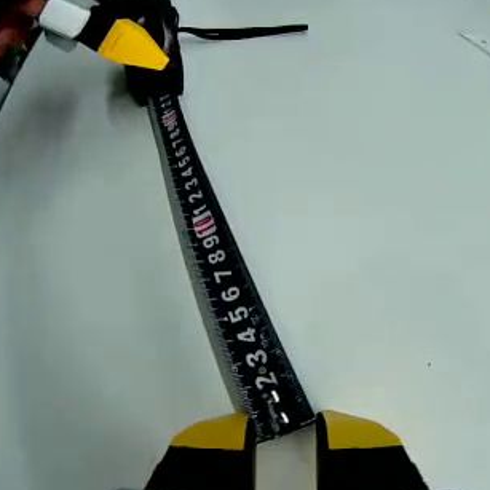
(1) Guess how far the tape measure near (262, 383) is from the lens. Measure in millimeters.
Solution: 119 millimeters
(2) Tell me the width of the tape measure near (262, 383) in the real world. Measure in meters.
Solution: 0.025 meters
